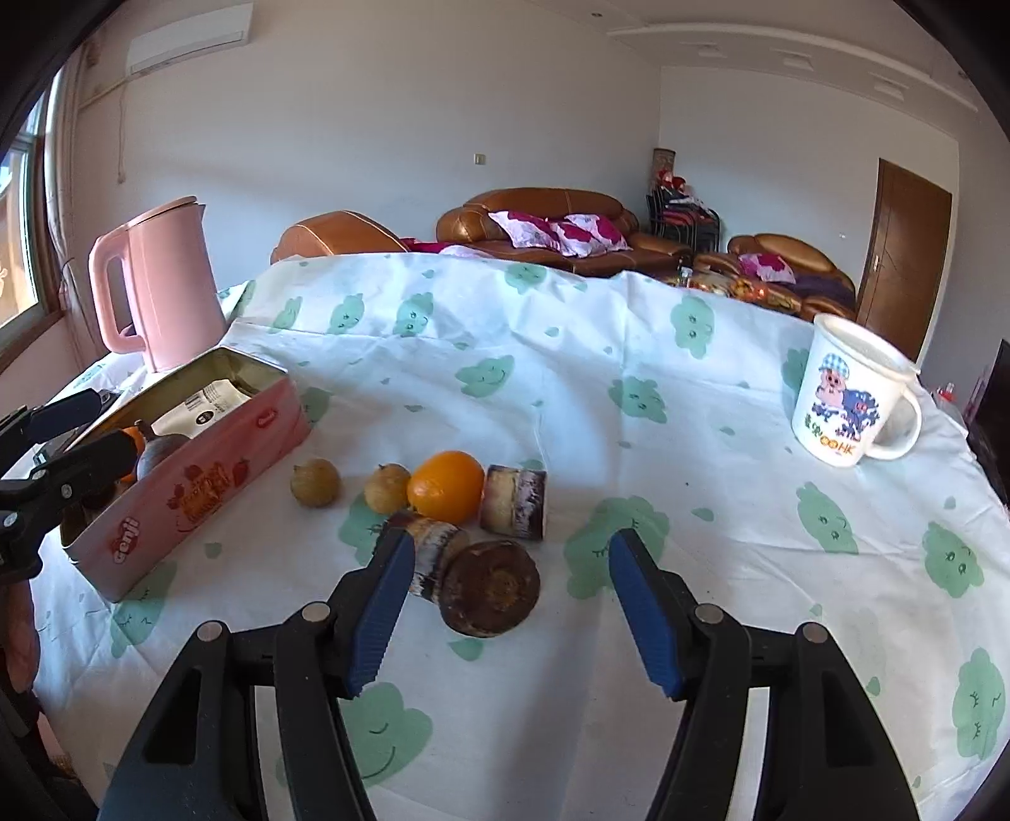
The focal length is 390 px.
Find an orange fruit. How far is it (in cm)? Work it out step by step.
Position in the image: (447, 485)
Edges: (411, 476), (481, 494)
Span in pixels = √((481 − 411)² + (494 − 476)²) = 72 px
True span ≈ 3.5 cm
Distance from the camera = focal length × true span ÷ span in pixels = 390 × 3.5 ÷ 72 = 19.0 cm
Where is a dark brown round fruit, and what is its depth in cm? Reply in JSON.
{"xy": [489, 591], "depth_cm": 13.5}
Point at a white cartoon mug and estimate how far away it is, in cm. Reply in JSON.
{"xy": [836, 408], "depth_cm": 20.7}
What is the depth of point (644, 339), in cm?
33.7
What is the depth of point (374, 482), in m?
0.189
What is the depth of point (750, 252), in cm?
286.1
